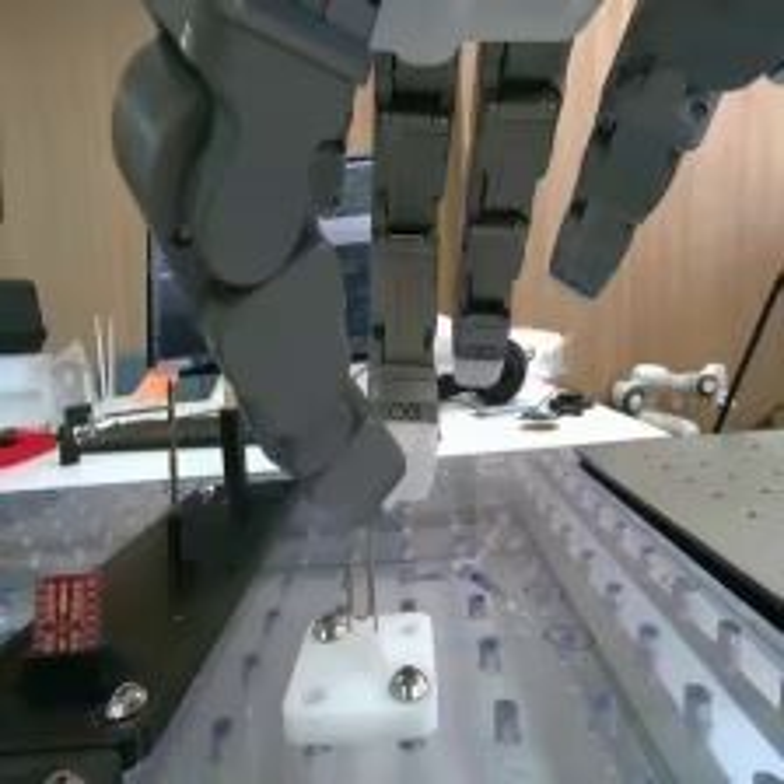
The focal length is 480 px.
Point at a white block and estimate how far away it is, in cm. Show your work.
Location: (372, 701)
Opposite edges: (352, 634), (364, 741)
Size in pixels = √((364 - 352)² + (741 - 634)²) = 108 px
Real size ≈ 2.7 cm
Distance from the camera = focal length · real size / size in pixels = 480 · 2.7 / 108 = 12.0 cm
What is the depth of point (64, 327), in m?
2.67
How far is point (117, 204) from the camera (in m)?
2.63
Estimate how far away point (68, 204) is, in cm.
262.6
